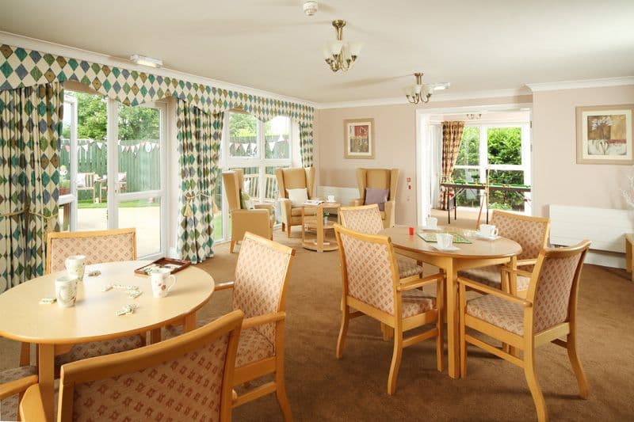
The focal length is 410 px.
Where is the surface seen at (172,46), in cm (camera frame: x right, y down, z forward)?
(-137, -156, 389)

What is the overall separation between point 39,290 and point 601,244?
234 inches

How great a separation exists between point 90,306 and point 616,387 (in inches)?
114

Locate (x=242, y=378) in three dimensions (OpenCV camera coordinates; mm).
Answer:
(-334, 758, 1860)

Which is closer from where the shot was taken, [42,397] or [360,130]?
[42,397]

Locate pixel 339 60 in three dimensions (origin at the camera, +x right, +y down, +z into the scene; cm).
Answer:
(17, -114, 312)

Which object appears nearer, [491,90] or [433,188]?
[491,90]

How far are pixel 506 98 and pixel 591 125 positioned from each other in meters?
1.28

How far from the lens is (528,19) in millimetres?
3107

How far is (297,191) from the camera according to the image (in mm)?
6949

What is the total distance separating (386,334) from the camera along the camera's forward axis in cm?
309

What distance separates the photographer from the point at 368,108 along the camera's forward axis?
7.55 m

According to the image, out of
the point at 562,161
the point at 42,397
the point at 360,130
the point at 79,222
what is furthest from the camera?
the point at 360,130

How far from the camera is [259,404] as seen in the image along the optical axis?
90.0 inches

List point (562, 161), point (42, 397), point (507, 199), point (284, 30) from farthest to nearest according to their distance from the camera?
point (507, 199), point (562, 161), point (284, 30), point (42, 397)

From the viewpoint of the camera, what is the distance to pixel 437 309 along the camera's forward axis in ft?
8.66

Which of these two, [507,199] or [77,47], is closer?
[77,47]

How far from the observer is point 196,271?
2258mm

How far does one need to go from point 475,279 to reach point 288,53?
277 centimetres

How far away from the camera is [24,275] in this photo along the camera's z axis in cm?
375

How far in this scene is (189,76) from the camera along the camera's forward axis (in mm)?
5195

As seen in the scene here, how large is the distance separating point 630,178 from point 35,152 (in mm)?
6608

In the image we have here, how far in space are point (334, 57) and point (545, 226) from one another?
6.79ft
